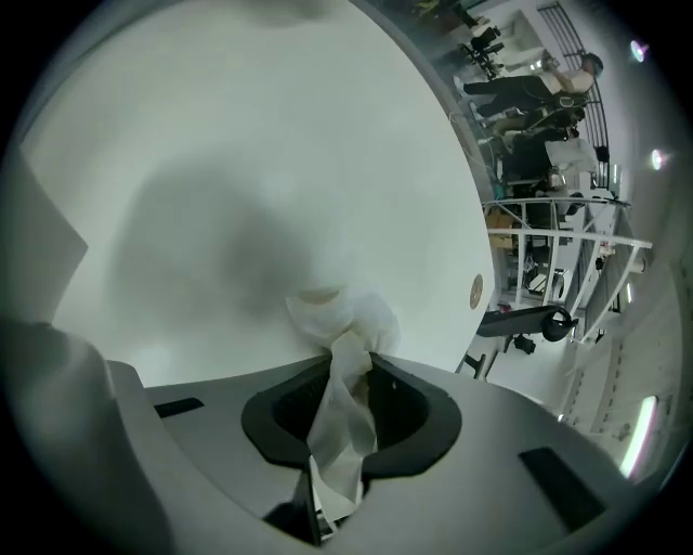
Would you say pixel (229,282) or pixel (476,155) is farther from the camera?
pixel (476,155)
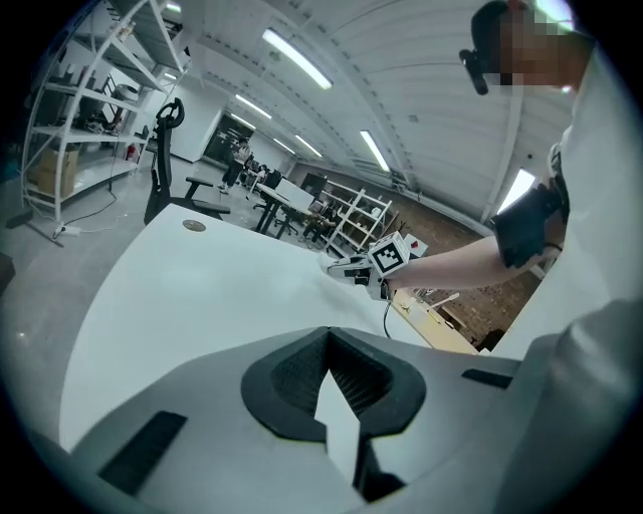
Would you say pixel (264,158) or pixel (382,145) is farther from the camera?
pixel (264,158)
